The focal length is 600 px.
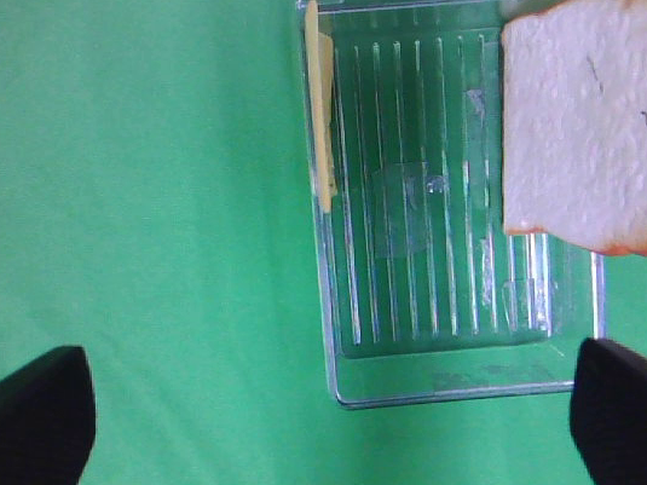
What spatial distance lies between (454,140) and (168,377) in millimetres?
203

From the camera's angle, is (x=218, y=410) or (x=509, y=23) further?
(x=218, y=410)

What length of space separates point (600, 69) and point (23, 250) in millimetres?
291

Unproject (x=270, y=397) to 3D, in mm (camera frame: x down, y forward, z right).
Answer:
(86, 337, -30)

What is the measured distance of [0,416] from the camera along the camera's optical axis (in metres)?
0.091

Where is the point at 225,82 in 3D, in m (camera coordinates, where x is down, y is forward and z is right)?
(-0.084, 0.314, -0.052)

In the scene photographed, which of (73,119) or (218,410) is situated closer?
(73,119)

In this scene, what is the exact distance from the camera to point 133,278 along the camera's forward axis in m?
0.326

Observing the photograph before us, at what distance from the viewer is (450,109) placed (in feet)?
1.041

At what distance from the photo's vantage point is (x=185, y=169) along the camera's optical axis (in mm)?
319

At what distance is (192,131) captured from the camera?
0.316 m

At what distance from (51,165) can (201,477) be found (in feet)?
0.621

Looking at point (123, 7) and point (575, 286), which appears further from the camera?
point (575, 286)

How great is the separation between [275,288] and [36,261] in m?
0.127

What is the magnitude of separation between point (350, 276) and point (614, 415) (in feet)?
0.738

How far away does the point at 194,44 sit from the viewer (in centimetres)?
31.1

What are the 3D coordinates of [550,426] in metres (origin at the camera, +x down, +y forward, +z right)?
(0.105, 0.344, 0.130)

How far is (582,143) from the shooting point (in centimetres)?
24.4

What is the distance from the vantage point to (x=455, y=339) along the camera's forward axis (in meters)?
0.335

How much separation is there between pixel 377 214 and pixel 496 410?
132 mm

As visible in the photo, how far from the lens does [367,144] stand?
31.9cm
